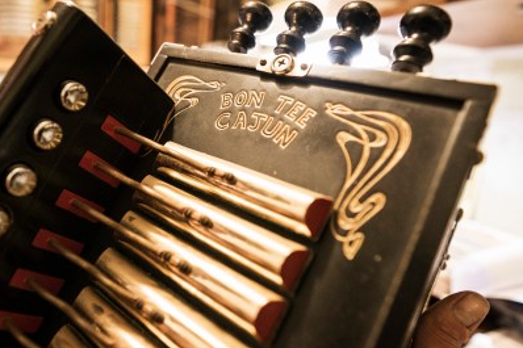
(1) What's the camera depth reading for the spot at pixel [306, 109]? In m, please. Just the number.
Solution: 0.310
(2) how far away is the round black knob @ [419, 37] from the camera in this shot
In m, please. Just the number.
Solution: 0.287
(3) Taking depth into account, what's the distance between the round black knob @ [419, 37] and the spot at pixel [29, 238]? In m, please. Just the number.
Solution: 0.251
